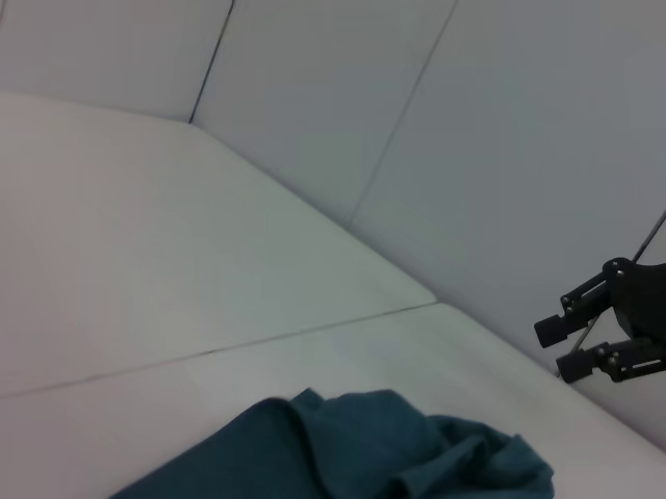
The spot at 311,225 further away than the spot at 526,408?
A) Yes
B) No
A
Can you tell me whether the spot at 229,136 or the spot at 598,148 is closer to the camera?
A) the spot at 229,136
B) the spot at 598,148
B
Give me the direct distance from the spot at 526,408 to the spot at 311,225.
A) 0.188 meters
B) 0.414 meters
B
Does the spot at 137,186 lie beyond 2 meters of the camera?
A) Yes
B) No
B
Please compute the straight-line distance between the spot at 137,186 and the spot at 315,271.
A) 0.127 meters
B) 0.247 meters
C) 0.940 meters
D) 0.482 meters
B
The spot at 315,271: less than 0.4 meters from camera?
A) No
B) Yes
A
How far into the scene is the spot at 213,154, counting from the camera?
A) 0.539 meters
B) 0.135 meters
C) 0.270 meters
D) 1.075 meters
D
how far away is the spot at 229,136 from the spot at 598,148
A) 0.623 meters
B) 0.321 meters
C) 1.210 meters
A
